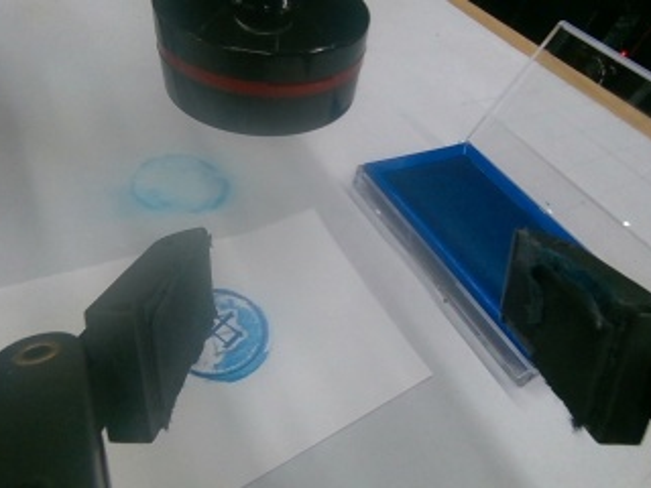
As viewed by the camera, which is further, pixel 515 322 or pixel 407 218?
pixel 407 218

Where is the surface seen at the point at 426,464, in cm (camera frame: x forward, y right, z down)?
(15.9, 3.6, 8.0)

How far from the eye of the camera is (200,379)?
0.533 feet

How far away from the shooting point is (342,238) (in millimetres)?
226

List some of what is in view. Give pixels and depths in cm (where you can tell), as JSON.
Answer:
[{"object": "faint blue ring", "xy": [182, 184]}, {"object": "worktop", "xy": [15, 123], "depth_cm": 23.2}, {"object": "paper", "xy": [320, 334], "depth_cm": 18.6}]

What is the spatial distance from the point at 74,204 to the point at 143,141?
0.188ft

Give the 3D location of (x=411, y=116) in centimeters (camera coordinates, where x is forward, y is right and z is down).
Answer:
(32.2, 6.3, -9.3)

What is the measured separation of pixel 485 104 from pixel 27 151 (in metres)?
0.32

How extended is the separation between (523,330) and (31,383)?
8.5cm

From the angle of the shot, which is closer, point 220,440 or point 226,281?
point 220,440

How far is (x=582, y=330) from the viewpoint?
0.238 feet

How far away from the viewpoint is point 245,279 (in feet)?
0.65

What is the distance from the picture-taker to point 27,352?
0.07 m

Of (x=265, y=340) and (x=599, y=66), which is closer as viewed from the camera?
(x=265, y=340)

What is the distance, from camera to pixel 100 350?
0.220ft

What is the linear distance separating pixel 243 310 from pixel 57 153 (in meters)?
0.13

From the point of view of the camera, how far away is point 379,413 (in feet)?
0.55

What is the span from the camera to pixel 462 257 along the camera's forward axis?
0.21 metres
